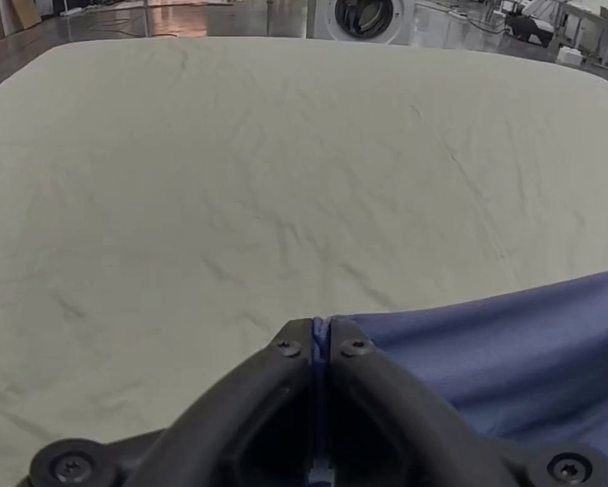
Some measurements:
<question>Which is closer to the camera if you compare the point at (277, 88) and the point at (580, 193)?</question>
<answer>the point at (580, 193)</answer>
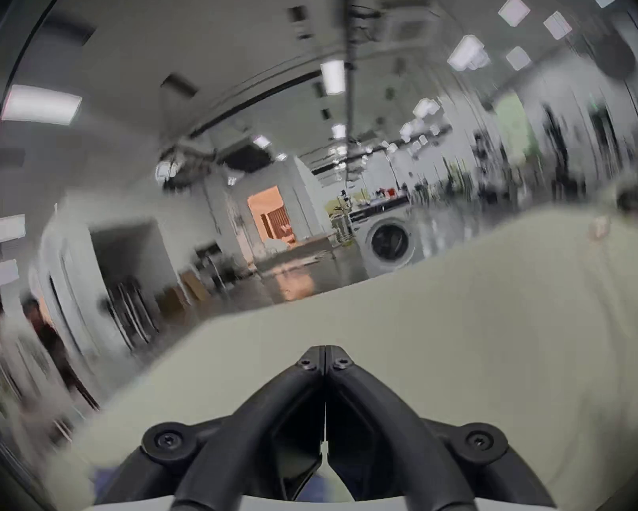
<question>Which is closer to the camera if you compare the point at (165, 407) and the point at (389, 210)?</question>
<answer>the point at (165, 407)</answer>
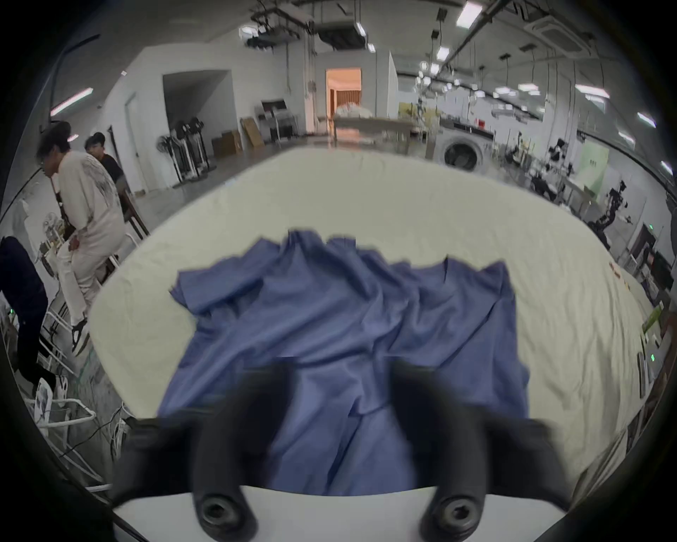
<question>Which is closer to the camera if you compare the point at (244, 136) and the point at (345, 120)?</question>
<answer>the point at (345, 120)</answer>
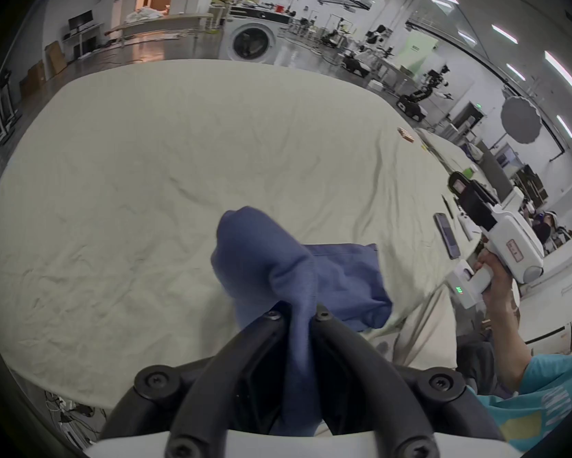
<question>Which is closer to the camera if you compare the point at (387, 70) and the point at (246, 178)?</question>
<answer>the point at (246, 178)</answer>
